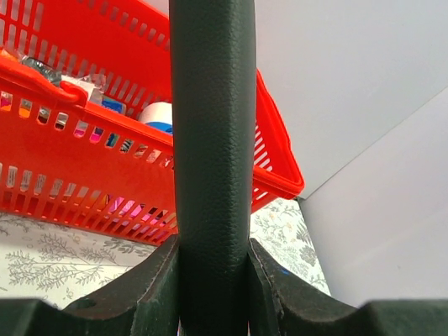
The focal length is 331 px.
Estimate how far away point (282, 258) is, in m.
0.730
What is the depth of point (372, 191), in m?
0.783
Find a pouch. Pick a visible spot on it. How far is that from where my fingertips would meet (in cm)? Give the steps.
Where the fingertips would meet: at (214, 244), depth: about 14.9 cm
Pouch: at (213, 126), depth: about 11.1 cm
Ahead = object depth - fingertip depth = 11.1 - 14.9 = -3.8 cm
Right of the fingertips: about 0.0 cm
Down from the fingertips: about -4.4 cm
Straight-line distance = sqrt(ahead^2 + right^2 + down^2) = sqrt((-3.8)^2 + 0.0^2 + (-4.4)^2) = 5.8 cm
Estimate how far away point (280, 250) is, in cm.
73.8
